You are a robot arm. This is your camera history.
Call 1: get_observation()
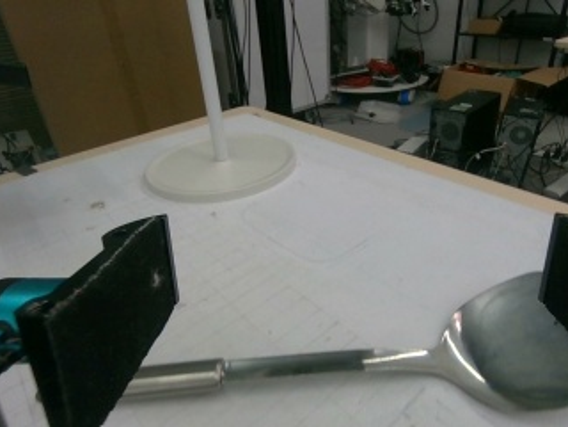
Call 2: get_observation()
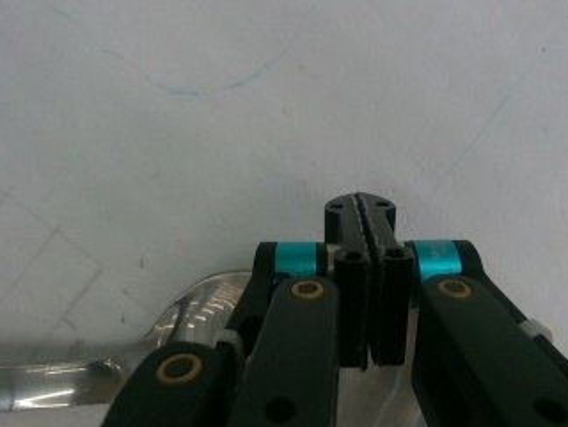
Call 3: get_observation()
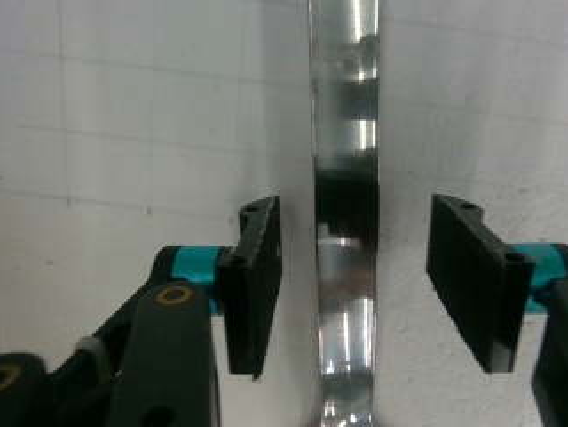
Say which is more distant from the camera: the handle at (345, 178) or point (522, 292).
the handle at (345, 178)
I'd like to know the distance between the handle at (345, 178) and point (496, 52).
approximately 0.05 metres
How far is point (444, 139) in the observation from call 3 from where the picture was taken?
approximately 0.11 metres
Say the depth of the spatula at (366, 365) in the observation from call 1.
approximately 0.25 metres
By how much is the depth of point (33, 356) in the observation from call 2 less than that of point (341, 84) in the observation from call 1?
2.73 metres
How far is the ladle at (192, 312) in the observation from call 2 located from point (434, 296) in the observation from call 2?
approximately 0.08 metres
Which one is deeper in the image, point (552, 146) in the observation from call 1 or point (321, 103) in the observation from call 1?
point (321, 103) in the observation from call 1
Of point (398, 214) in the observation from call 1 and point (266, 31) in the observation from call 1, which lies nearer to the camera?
point (398, 214) in the observation from call 1
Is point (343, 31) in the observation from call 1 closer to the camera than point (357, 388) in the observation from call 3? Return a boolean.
false
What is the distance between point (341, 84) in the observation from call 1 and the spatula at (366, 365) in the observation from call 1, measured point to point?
approximately 2.87 metres
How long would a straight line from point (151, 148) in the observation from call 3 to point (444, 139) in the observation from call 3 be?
approximately 0.09 metres
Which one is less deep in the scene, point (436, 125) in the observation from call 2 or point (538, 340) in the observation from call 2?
point (538, 340) in the observation from call 2
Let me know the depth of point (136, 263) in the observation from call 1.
approximately 0.08 metres
